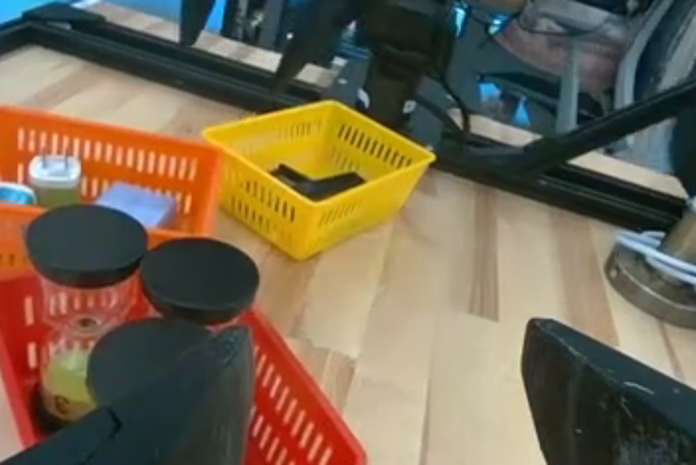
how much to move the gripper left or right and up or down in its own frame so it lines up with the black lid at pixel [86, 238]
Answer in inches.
4.3 in left and 1.2 in down
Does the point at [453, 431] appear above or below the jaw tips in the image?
below
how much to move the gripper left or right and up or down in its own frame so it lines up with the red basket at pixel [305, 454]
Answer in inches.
1.0 in left and 4.9 in down
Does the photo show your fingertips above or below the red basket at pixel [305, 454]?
above
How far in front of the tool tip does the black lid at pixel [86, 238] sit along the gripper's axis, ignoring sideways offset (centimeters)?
around 13.5 cm
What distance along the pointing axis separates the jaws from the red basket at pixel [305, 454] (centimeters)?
around 12.7 cm
